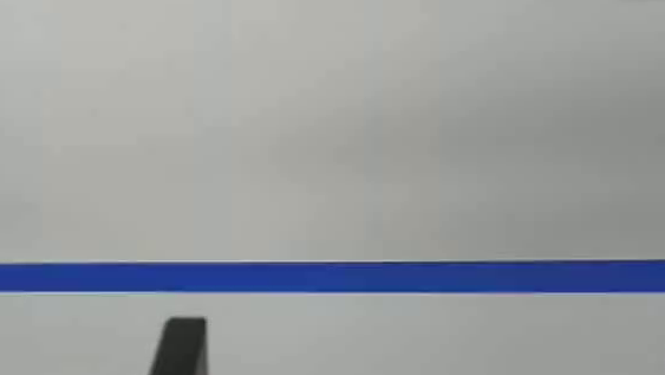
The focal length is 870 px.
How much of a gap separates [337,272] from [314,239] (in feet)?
0.094

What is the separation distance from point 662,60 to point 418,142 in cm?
13.9

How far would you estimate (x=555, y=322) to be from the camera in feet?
1.872

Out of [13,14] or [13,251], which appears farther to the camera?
[13,251]

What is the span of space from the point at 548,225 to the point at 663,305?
92 millimetres

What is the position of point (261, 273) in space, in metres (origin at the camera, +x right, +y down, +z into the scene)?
(-0.048, 0.058, 0.580)

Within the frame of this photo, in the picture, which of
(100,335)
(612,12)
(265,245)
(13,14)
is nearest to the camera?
(612,12)

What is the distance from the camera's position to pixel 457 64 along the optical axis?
50.5cm

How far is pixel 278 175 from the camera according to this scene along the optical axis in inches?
21.55

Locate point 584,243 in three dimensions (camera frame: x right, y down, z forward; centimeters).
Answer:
(15.4, 3.5, 54.4)

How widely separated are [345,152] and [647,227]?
187mm

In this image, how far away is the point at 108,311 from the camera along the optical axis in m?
0.608

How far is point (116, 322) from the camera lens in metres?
0.612

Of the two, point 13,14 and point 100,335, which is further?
point 100,335

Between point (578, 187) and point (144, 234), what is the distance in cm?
27.8

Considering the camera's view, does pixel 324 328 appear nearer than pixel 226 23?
No

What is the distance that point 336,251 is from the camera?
22.31 inches

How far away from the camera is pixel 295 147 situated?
537 mm

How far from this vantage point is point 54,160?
1.837 feet

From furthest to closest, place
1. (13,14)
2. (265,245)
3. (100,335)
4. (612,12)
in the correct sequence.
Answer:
(100,335) > (265,245) > (13,14) > (612,12)

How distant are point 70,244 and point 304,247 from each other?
16.3cm

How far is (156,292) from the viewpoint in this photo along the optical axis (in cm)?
59.6

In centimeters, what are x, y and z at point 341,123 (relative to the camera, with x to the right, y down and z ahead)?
(0.5, -3.8, 52.8)
